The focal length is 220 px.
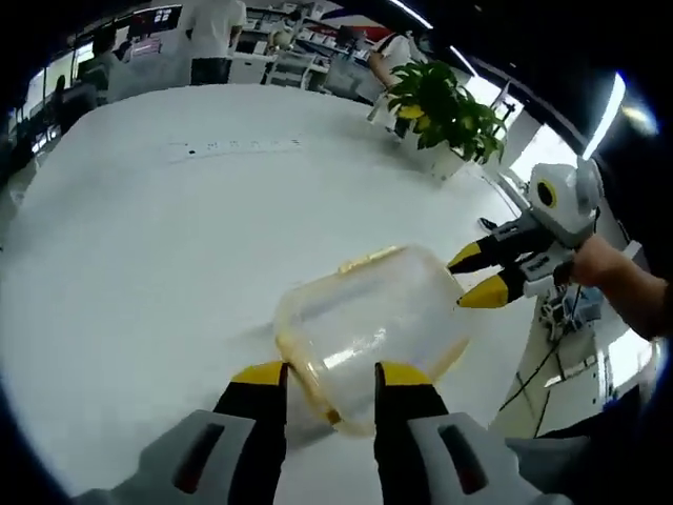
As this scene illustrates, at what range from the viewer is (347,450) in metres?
0.141

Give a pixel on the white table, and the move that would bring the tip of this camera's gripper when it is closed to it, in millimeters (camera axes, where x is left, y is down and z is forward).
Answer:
(158, 263), offset (176, -48, 53)

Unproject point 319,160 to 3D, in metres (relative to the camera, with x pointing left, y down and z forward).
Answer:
(0.025, -0.189, 0.391)

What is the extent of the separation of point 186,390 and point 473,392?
322mm

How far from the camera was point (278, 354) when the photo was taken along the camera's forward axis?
17.8 cm

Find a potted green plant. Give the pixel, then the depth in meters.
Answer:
(442, 110), 0.414 meters

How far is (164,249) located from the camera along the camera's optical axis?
0.188 m

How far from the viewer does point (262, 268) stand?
0.221m

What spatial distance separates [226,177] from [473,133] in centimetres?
56.1

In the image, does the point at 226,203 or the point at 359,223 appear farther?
the point at 359,223

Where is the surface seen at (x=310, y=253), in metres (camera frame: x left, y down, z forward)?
(0.025, -0.009, 0.255)

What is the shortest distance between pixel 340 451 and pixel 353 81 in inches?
133.59

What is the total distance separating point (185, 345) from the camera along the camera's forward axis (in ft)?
0.491

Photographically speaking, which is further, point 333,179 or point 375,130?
point 375,130

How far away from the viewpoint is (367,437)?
153mm

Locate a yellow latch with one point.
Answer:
(315, 391)

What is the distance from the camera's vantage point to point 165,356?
136mm

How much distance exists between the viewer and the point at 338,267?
0.255m

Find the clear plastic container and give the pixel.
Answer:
[368, 316]

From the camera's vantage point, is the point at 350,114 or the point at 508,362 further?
the point at 350,114

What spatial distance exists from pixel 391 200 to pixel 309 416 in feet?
1.200
